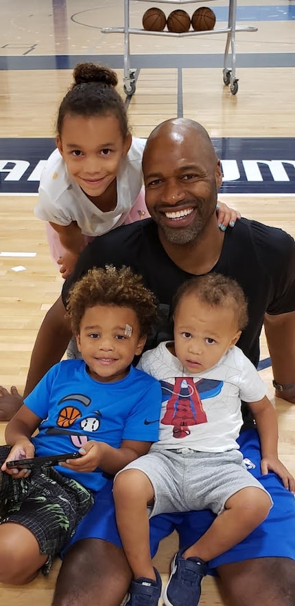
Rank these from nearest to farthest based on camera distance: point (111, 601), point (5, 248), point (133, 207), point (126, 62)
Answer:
1. point (111, 601)
2. point (133, 207)
3. point (5, 248)
4. point (126, 62)

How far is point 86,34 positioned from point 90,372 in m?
9.79

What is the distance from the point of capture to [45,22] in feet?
39.4

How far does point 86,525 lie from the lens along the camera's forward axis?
156 cm

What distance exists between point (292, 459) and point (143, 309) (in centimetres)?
70

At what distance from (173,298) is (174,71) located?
6387 mm

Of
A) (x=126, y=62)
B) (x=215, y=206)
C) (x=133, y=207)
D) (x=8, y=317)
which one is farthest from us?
(x=126, y=62)

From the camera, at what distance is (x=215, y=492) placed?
152 cm

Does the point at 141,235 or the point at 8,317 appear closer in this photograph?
the point at 141,235

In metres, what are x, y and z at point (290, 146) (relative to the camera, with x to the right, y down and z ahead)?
(1.04, -1.14, 4.83)

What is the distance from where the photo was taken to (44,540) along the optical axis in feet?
4.77

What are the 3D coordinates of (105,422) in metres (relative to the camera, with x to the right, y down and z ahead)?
(-0.10, 0.29, 1.62)

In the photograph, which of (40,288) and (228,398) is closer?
(228,398)

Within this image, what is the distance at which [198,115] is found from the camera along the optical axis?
18.4 ft

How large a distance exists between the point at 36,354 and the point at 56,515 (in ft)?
2.13

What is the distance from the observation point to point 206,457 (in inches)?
62.6

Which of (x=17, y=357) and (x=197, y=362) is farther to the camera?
(x=17, y=357)

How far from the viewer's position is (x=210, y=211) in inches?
66.9

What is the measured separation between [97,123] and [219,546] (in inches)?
45.0

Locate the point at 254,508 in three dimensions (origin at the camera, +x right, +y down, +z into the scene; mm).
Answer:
(232, 447, 1445)

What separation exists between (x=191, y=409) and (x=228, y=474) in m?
0.18

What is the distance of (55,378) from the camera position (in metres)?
1.70

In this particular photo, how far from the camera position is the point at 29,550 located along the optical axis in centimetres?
143
